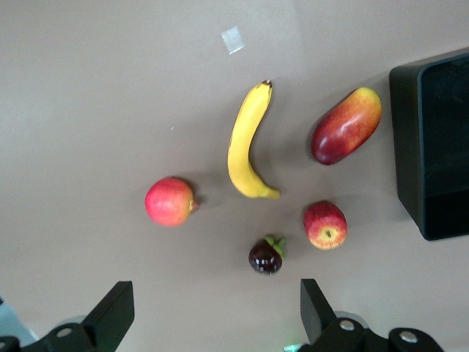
gripper opening for the apple at (325, 224): 6.4 centimeters.
3D distance between the banana at (246, 144) and the box at (407, 147): 22.3 centimeters.
